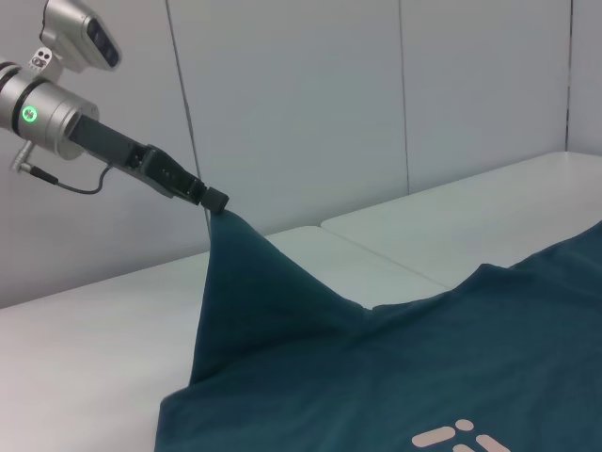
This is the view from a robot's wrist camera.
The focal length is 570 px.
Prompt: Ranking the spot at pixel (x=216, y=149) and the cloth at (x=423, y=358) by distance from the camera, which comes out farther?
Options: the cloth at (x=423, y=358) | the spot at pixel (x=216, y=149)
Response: the spot at pixel (x=216, y=149)

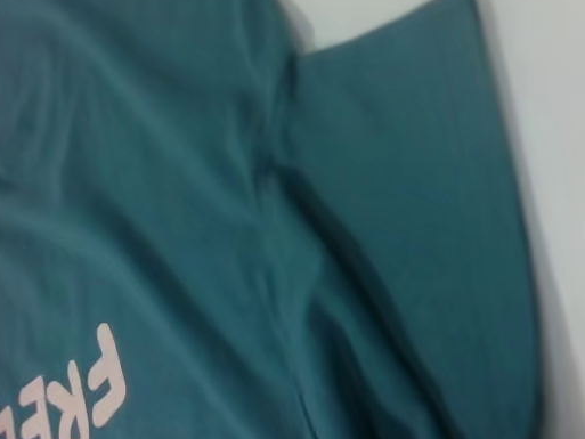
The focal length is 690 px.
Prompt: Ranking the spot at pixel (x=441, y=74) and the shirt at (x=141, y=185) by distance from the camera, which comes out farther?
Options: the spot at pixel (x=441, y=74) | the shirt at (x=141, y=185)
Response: the shirt at (x=141, y=185)

